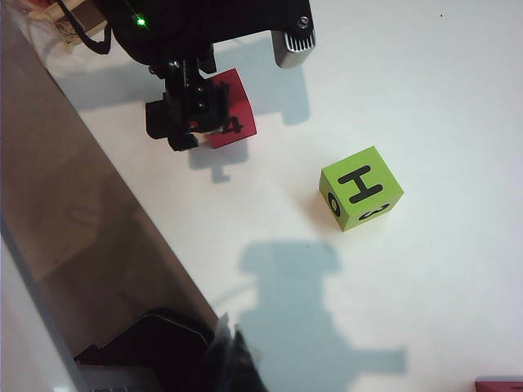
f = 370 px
The forward offset of the green block at (360, 189) from the gripper's fingertips along the approach axis is twenty-one centimetres.
To center on the green block at (360, 189), the arm must translate right.
The separation between the fingertips and the red block at (240, 109) measures twenty-nine centimetres.
